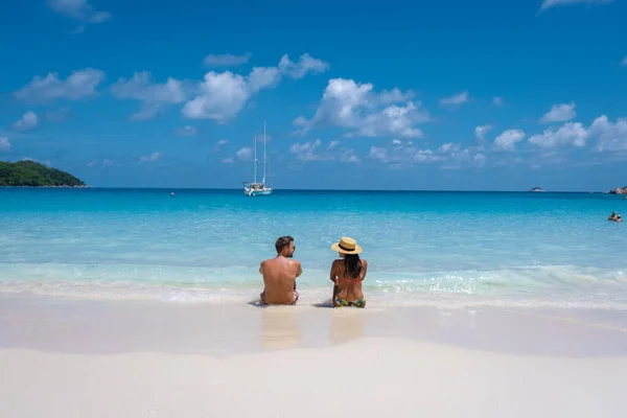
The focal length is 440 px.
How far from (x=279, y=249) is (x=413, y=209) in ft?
131

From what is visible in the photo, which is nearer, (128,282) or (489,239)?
(128,282)

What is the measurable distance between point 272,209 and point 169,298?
3411 cm

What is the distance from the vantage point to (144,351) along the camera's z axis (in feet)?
16.5

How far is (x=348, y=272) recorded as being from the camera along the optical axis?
7168 millimetres

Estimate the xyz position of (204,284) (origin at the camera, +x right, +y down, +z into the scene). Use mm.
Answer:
(-2375, 1648, 9555)

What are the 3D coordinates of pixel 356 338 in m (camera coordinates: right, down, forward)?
(0.56, 1.65, 5.63)

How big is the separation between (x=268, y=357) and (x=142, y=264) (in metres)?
7.99

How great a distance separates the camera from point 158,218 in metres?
27.8

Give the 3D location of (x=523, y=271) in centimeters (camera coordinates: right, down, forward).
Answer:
(537, 159, 1126)

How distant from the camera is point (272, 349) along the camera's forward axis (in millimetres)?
5152

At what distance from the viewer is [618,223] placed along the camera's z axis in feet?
91.4

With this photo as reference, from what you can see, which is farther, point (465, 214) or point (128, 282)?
point (465, 214)

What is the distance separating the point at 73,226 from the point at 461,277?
761 inches

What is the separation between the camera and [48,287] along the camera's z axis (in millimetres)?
8695

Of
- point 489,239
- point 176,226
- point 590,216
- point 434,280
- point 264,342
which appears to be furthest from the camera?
point 590,216

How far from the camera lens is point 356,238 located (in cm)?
1859

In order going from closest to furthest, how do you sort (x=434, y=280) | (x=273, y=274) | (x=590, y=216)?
(x=273, y=274) → (x=434, y=280) → (x=590, y=216)

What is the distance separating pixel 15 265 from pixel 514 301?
461 inches

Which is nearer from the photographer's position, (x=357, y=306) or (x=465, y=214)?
(x=357, y=306)

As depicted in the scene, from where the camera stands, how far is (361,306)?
23.8ft

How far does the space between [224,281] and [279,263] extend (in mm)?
3211

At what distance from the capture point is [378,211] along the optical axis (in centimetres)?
4072
